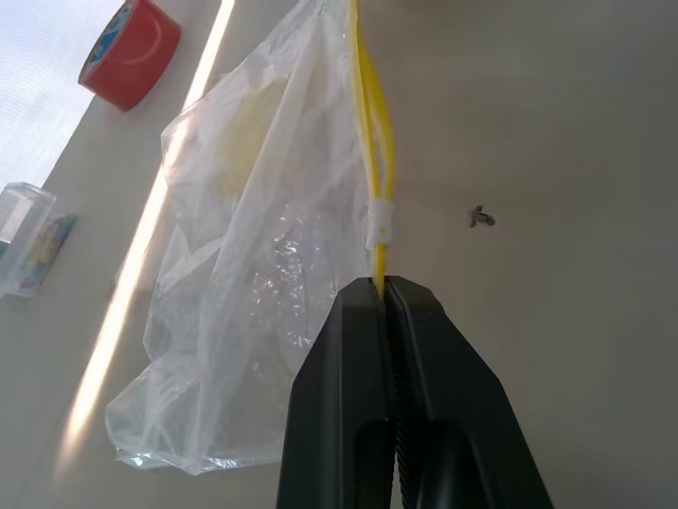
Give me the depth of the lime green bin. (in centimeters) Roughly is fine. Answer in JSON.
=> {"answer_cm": null}
Point to a tiny dark scrap, then give the depth in centimeters. Answer in JSON.
=> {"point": [481, 216], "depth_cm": 12}
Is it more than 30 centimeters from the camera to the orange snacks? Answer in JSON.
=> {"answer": null}
